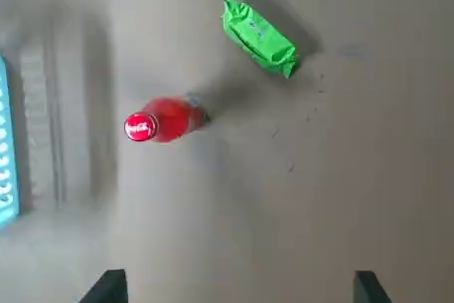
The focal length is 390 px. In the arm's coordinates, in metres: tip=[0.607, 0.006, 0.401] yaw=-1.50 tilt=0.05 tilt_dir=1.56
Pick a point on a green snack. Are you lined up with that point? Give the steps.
Green snack: at (259, 38)
Going straight down, the gripper lands at: (273, 147)
Error right in the picture ≈ -0.014 m
Error up in the picture ≈ 0.143 m
Picture right, in the arm's axes = (cos(yaw), sin(yaw)) = (cos(-1.50), sin(-1.50)) = (0.071, -0.997)
Picture up, in the arm's axes = (-sin(yaw), cos(yaw)) = (0.997, 0.071)
Move = error right × picture right + error up × picture up = -0.014 × (0.071, -0.997) + 0.143 × (0.997, 0.071) = (0.142, 0.024) m
Target = tip + move = (0.607, 0.006) + (0.142, 0.024) = (0.749, 0.030) m
Length of the move = √(0.142² + 0.024²) = 0.144 m
Lined up (within 0.02 m)? 0.144 ≥ 0.02, so no
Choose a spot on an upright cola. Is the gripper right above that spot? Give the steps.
Upright cola: at (158, 124)
Going straight down, the gripper lands at: (273, 147)
Error right in the picture ≈ -0.109 m
Error up in the picture ≈ 0.044 m
Picture right, in the arm's axes = (cos(yaw), sin(yaw)) = (cos(-1.50), sin(-1.50)) = (0.071, -0.997)
Picture up, in the arm's axes = (-sin(yaw), cos(yaw)) = (0.997, 0.071)
Move = error right × picture right + error up × picture up = -0.109 × (0.071, -0.997) + 0.044 × (0.997, 0.071) = (0.036, 0.112) m
Target = tip + move = (0.607, 0.006) + (0.036, 0.112) = (0.643, 0.118) m
Length of the move = √(0.036² + 0.112²) = 0.118 m
Lined up (within 0.02 m)? 0.118 ≥ 0.02, so no
